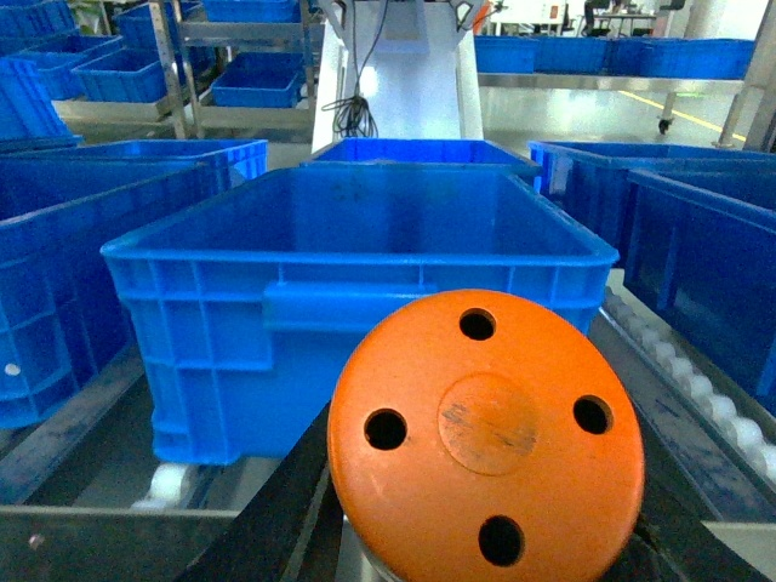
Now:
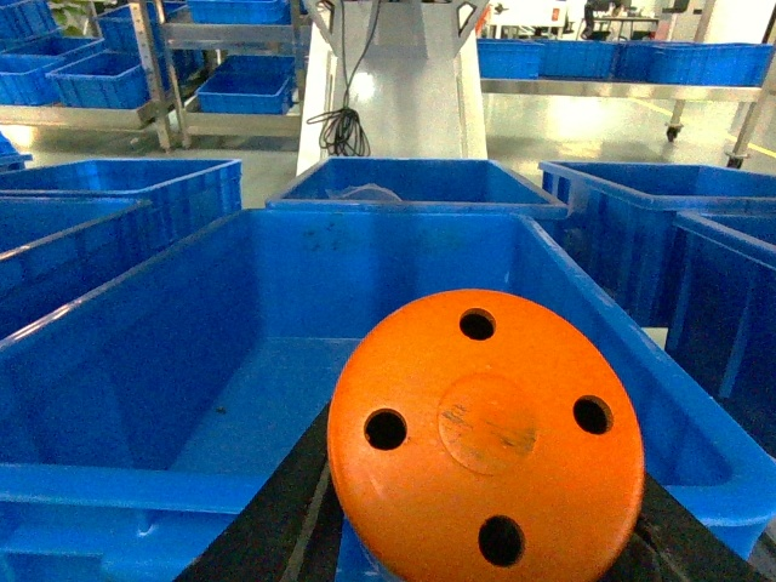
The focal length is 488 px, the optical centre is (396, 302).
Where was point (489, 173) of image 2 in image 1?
[483, 150]
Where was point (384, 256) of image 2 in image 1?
[395, 205]
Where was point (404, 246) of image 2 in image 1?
[411, 197]
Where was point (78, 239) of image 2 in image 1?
[162, 184]
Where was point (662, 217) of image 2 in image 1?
[618, 174]
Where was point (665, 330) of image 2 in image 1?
[622, 271]
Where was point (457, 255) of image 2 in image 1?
[454, 204]
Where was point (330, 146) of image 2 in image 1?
[342, 130]
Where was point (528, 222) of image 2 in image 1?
[512, 177]
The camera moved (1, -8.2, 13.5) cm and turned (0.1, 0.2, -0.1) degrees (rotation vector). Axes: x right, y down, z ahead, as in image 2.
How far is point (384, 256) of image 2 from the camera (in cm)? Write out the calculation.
Match in image 1: (395, 205)
Lens distortion: small
With the camera's turn undone = (395, 205) rotated by (-0.1, -0.2, 0.1) degrees = (393, 206)
Disparity in y = 206 - 256 = -50 px
Pixels from centre = 206 - 302 = -96 px
Depth = (focal length · move down - pixels from centre · move ahead) / disparity = (488 · (-8.2) - (-96) · 13.5) / (-50) = (-4001.6 - (-1296)) / (-50) = -2705.6 / (-50) = 54.1 cm
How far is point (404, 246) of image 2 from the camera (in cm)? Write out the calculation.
Match in image 1: (411, 197)
Lens distortion: small
With the camera's turn undone = (411, 197) rotated by (-0.1, -0.2, 0.1) degrees = (409, 198)
Disparity in y = 198 - 246 = -48 px
Pixels from centre = 198 - 302 = -104 px
Depth = (focal length · move down - pixels from centre · move ahead) / disparity = (488 · (-8.2) - (-104) · 13.5) / (-48) = (-4001.6 - (-1404)) / (-48) = -2597.6 / (-48) = 54.1 cm
